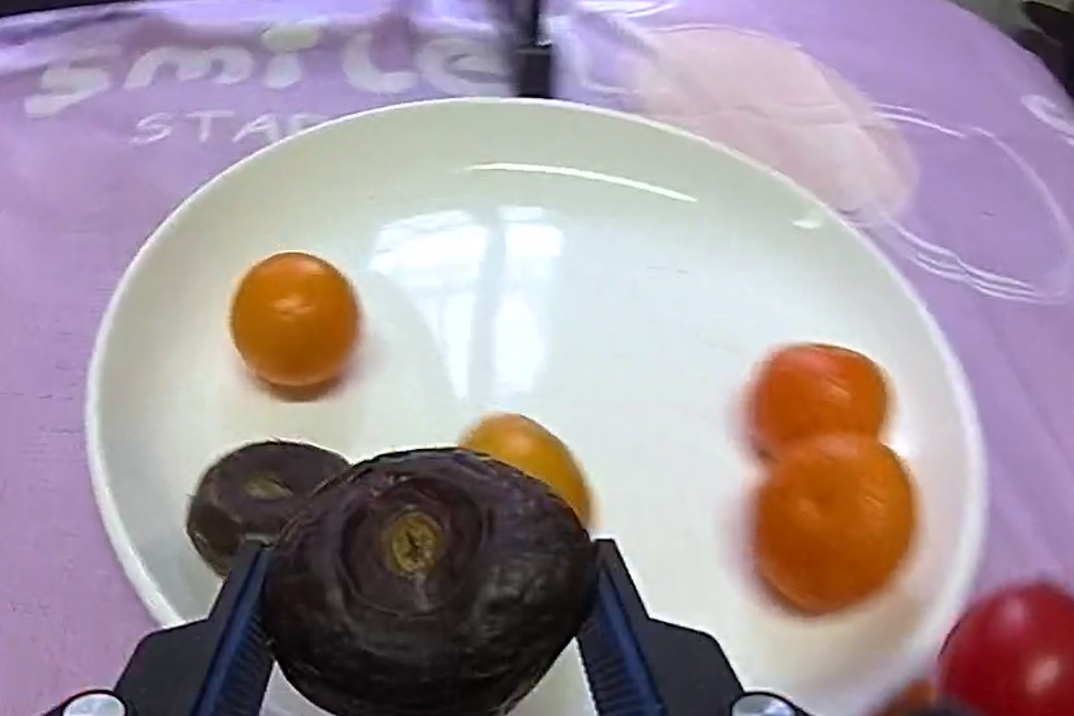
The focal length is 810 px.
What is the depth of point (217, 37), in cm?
38.6
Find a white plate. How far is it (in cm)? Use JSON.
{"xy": [601, 274], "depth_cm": 27.3}
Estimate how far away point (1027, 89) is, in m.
0.426
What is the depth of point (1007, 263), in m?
0.303
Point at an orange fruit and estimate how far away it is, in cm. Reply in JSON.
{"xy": [832, 521], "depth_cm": 16.8}
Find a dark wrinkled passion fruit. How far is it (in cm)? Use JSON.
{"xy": [433, 580], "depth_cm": 10.1}
